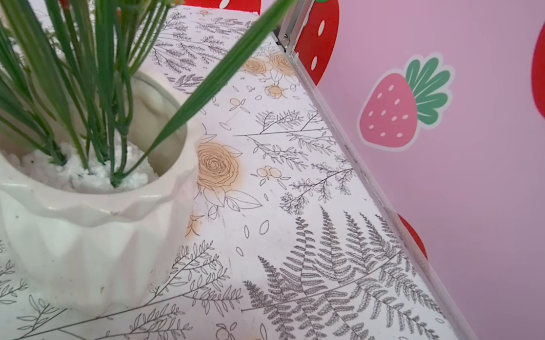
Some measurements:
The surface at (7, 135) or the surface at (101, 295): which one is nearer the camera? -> The surface at (7, 135).
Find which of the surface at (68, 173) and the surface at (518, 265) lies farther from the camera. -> The surface at (518, 265).
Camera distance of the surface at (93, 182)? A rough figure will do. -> 12 centimeters.
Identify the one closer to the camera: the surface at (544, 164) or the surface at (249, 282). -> The surface at (249, 282).
